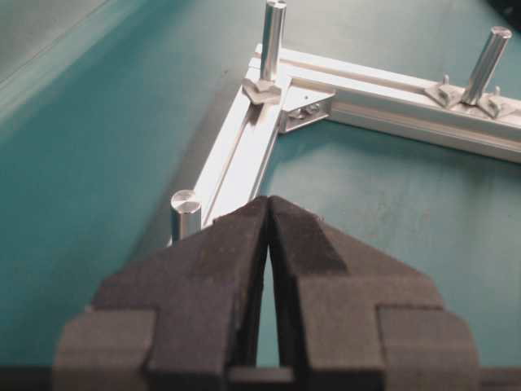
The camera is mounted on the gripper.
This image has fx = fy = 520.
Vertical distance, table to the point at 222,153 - 2.8 cm
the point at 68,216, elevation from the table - 0.0 cm
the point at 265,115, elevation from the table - 2.7 cm
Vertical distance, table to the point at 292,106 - 2.4 cm
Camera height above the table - 23.2 cm
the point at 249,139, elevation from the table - 2.5 cm
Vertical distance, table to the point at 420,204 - 0.0 cm
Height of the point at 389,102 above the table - 2.2 cm
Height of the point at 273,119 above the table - 2.7 cm
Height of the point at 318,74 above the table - 2.7 cm
